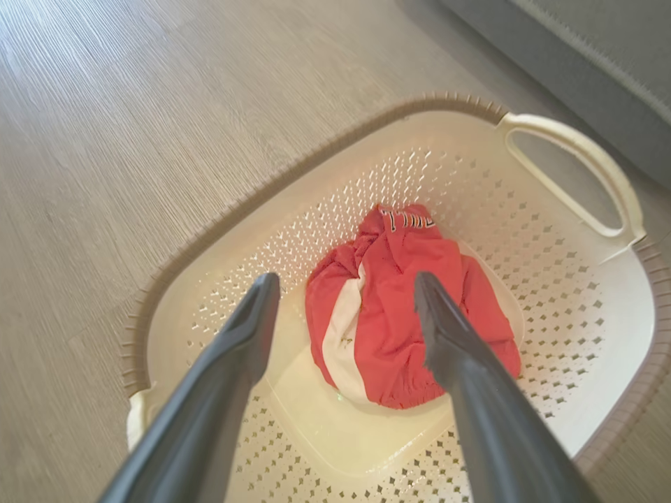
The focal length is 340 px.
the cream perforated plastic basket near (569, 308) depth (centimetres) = 25.6
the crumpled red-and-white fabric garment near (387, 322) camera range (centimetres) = 29.2
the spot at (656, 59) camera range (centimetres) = 23.7
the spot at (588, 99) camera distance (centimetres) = 31.6
